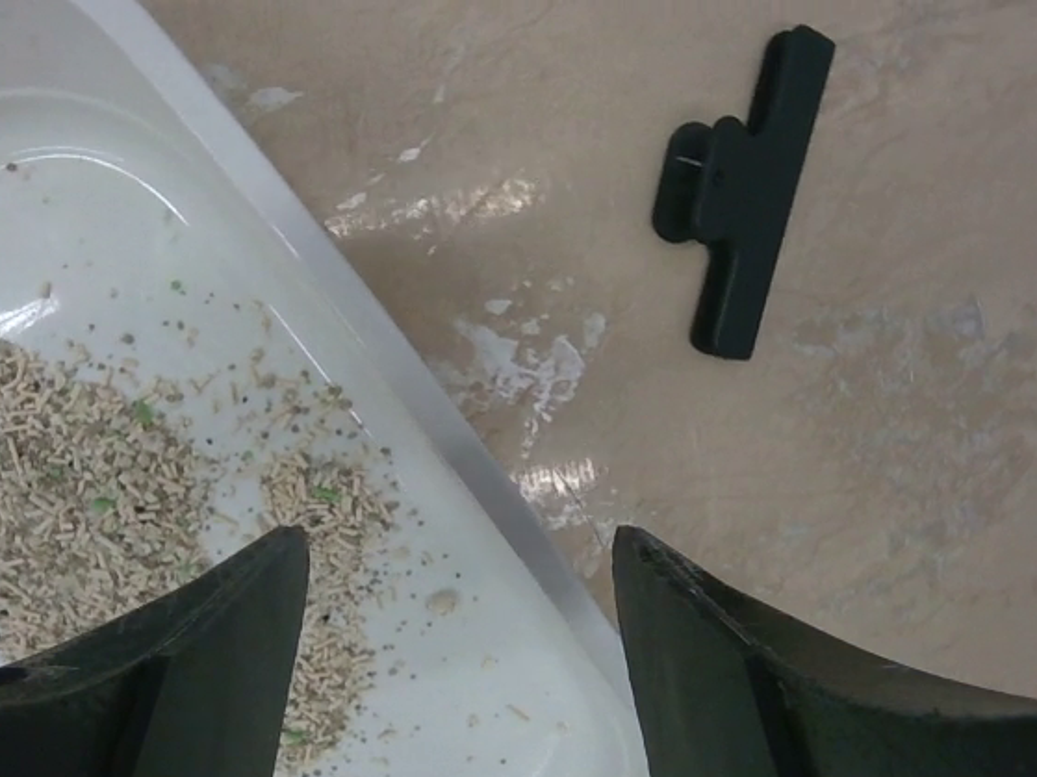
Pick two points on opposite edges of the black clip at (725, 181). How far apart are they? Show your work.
Real size ≈ 4.3 cm
Edges: (663, 165), (792, 200)
Apparent size = √((792 − 663)² + (200 − 165)²) = 134 px
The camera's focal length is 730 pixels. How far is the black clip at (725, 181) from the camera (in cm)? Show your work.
Depth = focal length × real size ÷ apparent size = 730 × 4.3 ÷ 134 = 23.4 cm
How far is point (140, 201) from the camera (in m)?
0.210
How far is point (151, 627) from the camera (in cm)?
9.2
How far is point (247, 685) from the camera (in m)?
0.108
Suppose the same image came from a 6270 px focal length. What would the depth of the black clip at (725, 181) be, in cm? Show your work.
Depth = focal length × real size ÷ apparent size = 6270 × 4.3 ÷ 134 = 201.2 cm
